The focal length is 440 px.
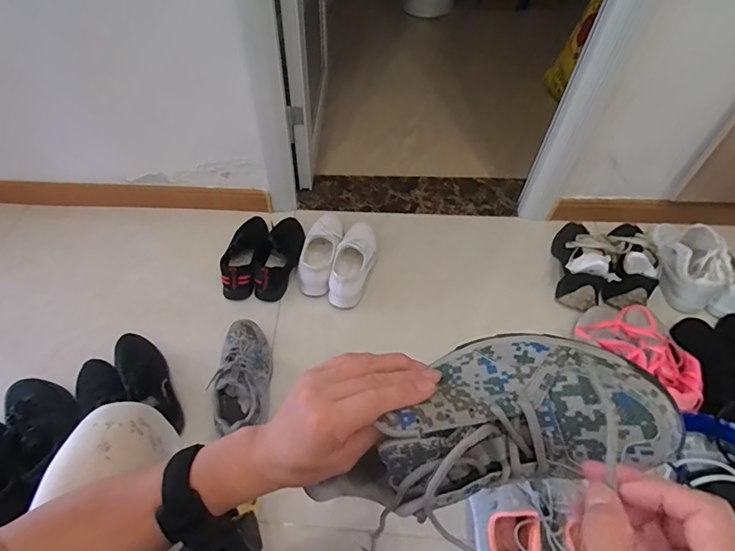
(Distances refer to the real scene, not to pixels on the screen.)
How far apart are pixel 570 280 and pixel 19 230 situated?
1.550m

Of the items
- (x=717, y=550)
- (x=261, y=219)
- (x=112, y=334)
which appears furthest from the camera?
(x=261, y=219)

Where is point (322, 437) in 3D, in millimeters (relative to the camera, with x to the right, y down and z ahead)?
(-33, 111, 306)

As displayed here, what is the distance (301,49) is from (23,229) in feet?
3.348

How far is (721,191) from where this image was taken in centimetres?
112.0

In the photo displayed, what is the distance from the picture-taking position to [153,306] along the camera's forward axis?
41.55 inches

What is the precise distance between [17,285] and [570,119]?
1.396m

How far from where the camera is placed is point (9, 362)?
933 millimetres

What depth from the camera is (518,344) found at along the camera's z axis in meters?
0.341

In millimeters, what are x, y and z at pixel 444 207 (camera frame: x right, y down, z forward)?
(211, -196, 1272)

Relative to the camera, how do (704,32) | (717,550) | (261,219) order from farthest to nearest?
(261,219), (704,32), (717,550)

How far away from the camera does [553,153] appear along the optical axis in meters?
1.085

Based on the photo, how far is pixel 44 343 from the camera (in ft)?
3.161

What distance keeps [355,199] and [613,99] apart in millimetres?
658

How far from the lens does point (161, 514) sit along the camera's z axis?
317 mm

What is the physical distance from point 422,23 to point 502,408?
229.7 centimetres

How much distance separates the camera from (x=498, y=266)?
1.168 metres

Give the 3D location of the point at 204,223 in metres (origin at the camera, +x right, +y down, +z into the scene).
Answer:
(-0.463, -0.148, 1.188)

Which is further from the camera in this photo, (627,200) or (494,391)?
(627,200)

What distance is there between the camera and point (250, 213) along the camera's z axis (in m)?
1.187

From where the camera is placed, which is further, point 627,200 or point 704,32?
point 627,200

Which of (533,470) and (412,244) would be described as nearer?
(533,470)

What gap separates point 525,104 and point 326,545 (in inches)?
66.98
